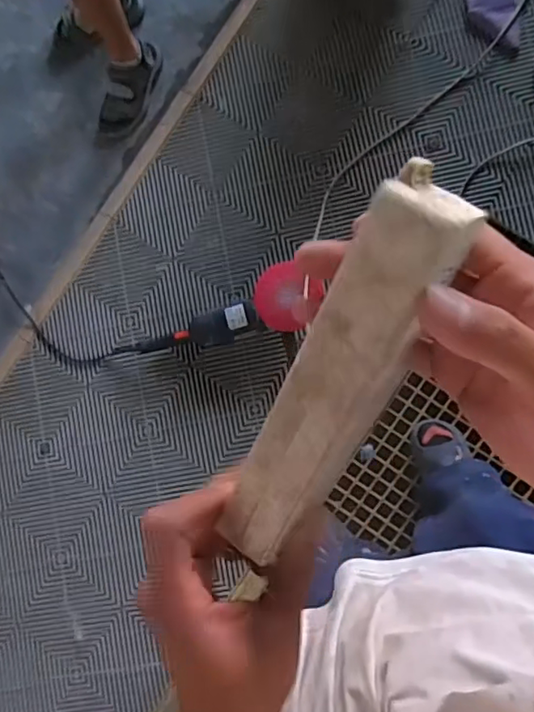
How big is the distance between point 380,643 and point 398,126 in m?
1.239

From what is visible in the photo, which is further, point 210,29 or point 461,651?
point 210,29

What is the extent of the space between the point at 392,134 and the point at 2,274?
3.422 ft

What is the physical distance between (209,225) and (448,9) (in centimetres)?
78.4

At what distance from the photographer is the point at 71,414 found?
144.0cm

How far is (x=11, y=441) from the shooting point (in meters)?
1.431

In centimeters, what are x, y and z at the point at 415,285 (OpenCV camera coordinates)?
(5.2, -2.5, 20.1)

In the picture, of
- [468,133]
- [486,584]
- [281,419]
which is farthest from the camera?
[468,133]

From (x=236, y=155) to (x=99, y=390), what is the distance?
68.2cm

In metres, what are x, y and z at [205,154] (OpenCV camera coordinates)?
(-0.156, -0.508, 1.444)

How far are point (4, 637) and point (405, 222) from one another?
1605 mm

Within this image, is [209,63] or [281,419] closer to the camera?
[281,419]

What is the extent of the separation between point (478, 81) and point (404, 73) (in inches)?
6.95

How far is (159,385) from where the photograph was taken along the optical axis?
142.1cm

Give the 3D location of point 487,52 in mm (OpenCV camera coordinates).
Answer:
(525, -722, 1363)

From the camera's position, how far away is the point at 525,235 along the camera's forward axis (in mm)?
1352

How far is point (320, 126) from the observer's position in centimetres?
142.2

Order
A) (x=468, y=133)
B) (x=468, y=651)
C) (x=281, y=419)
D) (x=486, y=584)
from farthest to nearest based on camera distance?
(x=468, y=133), (x=486, y=584), (x=468, y=651), (x=281, y=419)

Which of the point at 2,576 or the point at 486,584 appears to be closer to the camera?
the point at 486,584

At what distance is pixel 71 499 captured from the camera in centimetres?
144.8

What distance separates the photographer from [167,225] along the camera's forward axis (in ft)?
4.750

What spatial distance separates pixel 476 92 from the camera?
1364 millimetres

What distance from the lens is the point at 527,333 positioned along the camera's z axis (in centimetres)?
20.0
